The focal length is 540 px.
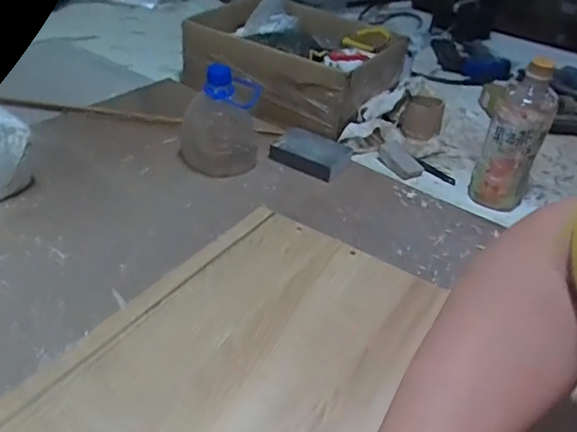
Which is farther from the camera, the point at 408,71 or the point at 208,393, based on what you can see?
the point at 408,71

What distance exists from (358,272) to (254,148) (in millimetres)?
284

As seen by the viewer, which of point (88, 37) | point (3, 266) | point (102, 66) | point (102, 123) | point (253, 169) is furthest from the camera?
point (88, 37)

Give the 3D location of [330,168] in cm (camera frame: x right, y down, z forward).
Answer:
(5.7, -6.5, 73.5)

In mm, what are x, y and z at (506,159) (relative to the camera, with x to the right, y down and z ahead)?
(280, -73, 693)

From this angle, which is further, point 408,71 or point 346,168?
point 408,71

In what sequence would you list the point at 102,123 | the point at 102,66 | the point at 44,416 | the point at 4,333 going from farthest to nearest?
the point at 102,66 > the point at 102,123 > the point at 4,333 > the point at 44,416

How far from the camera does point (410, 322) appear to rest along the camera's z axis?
468 mm

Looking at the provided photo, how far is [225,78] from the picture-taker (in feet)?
2.226

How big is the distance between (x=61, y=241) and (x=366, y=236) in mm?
350

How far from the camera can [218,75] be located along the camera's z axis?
0.678 m

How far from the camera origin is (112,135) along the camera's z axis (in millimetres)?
784

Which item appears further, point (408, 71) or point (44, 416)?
point (408, 71)

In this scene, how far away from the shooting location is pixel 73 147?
739 mm

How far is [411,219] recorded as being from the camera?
687 mm

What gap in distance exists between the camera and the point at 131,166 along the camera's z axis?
0.736 meters

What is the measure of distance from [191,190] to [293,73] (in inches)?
10.08

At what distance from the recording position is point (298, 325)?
46.2 centimetres

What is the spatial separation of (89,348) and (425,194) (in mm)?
483

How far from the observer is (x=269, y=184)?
716 mm

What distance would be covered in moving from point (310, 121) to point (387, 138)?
12.4 centimetres

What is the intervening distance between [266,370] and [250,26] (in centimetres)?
75.6

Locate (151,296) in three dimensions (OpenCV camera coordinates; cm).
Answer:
(-12.1, 7.2, 47.7)
